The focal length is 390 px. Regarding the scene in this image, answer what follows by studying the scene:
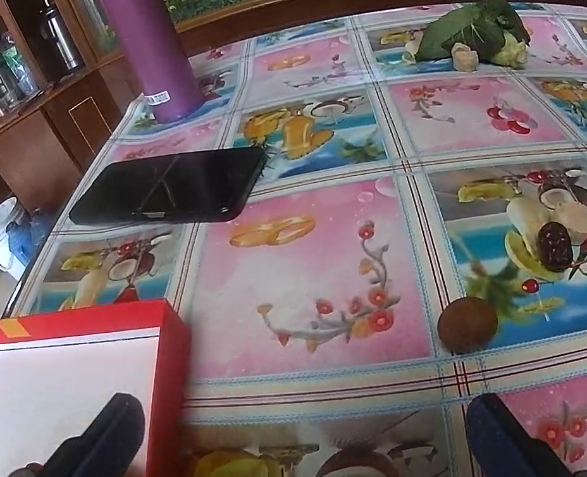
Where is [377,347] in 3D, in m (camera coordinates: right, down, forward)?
(0.038, 0.049, 0.168)

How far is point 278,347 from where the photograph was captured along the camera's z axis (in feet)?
0.59

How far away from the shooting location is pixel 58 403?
0.575 feet

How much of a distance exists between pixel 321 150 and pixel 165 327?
7.11 inches

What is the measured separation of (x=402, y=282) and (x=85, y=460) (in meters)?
0.16

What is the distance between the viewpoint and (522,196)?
0.682 ft

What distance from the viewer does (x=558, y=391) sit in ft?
0.42

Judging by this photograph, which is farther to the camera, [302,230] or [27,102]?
[27,102]

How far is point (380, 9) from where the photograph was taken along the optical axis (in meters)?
1.03

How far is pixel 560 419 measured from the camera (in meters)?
0.12

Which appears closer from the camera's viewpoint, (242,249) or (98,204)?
(242,249)

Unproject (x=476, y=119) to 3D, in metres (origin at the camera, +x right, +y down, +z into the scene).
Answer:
(0.145, -0.099, 0.278)

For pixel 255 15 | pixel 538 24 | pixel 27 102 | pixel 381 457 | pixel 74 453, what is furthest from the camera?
pixel 27 102

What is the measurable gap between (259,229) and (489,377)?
0.16 metres

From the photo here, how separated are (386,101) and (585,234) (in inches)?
8.32

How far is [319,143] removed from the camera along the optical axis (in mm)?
300

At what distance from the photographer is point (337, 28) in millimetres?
458

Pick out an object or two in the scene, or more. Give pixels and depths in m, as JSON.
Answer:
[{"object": "black phone", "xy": [170, 193], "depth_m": 0.281}, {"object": "round brown fruit", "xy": [468, 324], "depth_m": 0.143}, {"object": "purple bottle", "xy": [145, 32], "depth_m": 0.352}, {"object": "dark wrinkled date", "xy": [556, 241], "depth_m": 0.163}, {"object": "red tray", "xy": [176, 355], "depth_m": 0.174}]
